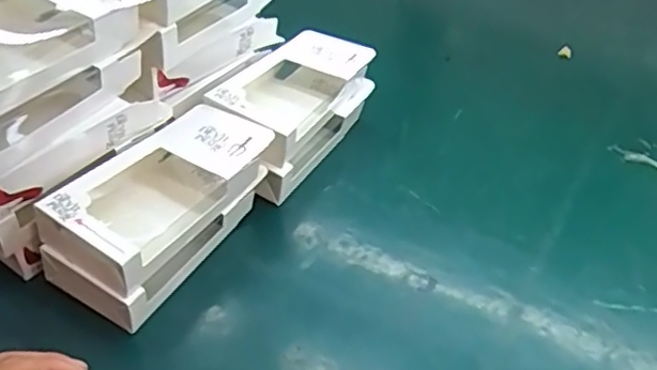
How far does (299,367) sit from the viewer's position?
1.629 ft

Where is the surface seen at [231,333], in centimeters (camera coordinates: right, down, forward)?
(-7.8, 12.0, 52.3)

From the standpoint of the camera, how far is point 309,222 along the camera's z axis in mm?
628

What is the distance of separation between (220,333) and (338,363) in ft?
0.33

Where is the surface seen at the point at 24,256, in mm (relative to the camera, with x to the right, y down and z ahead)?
(-253, 59, 536)

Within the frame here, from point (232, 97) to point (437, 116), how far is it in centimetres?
25.8

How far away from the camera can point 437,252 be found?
59.6 centimetres

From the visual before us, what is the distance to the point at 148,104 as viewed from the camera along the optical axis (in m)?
0.56

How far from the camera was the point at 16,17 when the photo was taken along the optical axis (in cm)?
51.5

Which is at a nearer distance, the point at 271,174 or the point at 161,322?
the point at 161,322

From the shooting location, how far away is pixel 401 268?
1.892 ft

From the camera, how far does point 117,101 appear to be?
0.55m

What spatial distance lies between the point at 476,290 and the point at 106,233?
31.5 cm

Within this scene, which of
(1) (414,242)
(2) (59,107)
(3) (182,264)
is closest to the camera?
(2) (59,107)

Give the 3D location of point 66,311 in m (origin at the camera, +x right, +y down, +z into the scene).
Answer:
(-0.222, 0.108, 0.548)

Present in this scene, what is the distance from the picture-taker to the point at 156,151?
22.81 inches

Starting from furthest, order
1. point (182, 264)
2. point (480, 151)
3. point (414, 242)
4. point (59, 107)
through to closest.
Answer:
1. point (480, 151)
2. point (414, 242)
3. point (182, 264)
4. point (59, 107)

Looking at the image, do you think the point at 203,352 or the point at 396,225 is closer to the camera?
the point at 203,352

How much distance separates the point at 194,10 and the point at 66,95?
0.15 meters

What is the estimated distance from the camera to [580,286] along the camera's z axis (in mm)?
583

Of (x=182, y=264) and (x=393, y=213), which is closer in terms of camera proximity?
(x=182, y=264)
